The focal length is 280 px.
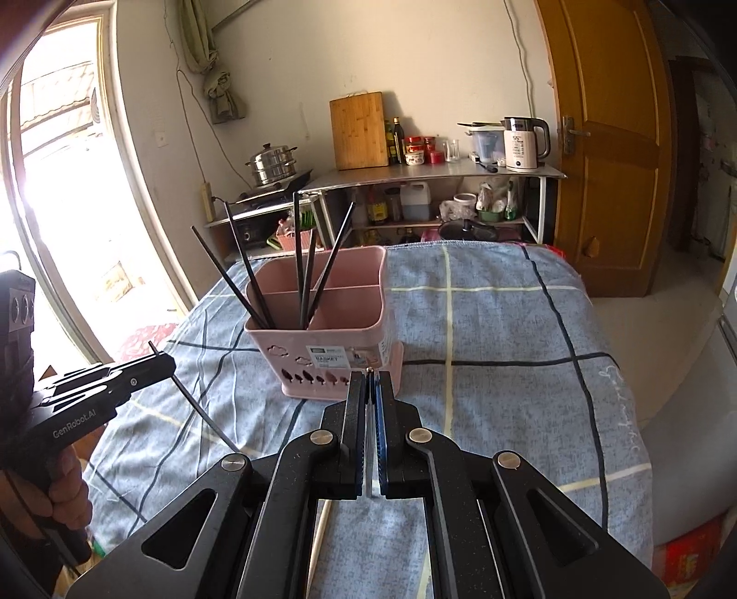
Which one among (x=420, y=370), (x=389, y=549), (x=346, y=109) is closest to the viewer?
(x=389, y=549)

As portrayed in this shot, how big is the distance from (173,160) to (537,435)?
5.701 ft

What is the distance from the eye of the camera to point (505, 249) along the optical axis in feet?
1.599

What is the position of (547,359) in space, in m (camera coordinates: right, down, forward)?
(0.217, 0.059, 0.287)

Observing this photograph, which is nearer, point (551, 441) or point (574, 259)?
point (551, 441)

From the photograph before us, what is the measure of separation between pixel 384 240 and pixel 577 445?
1567 mm

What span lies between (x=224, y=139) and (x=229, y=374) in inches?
67.18

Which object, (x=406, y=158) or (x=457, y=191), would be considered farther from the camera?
(x=457, y=191)

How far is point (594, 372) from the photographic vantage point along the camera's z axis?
246 millimetres

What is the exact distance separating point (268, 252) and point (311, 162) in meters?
0.621

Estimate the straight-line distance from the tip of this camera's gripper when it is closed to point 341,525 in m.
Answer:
0.170

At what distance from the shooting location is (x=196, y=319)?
517 mm

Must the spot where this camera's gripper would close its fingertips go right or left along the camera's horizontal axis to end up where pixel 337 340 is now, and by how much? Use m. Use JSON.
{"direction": "left", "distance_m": 0.027}

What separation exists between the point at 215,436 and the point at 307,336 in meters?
0.191

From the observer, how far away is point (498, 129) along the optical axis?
0.997m

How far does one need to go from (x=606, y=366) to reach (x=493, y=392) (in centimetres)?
15.8

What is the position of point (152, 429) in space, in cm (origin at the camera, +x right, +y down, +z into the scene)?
(-32.0, 18.0, 30.6)

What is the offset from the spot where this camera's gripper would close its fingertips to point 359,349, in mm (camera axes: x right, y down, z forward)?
(-8, 0, 129)

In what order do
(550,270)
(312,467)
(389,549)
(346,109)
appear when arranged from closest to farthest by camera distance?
(312,467)
(389,549)
(550,270)
(346,109)

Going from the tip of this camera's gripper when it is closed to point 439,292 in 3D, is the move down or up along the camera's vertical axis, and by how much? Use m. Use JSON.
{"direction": "up", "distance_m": 0.063}

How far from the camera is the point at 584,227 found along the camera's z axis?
105.7cm

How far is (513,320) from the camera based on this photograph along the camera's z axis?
349 mm

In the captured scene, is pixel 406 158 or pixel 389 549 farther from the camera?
pixel 406 158

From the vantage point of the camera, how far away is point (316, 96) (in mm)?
1273

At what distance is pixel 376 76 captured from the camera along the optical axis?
115.1cm

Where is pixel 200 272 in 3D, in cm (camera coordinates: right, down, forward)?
(-94.5, -21.1, 141.0)

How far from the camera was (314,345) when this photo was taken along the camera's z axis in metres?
0.265
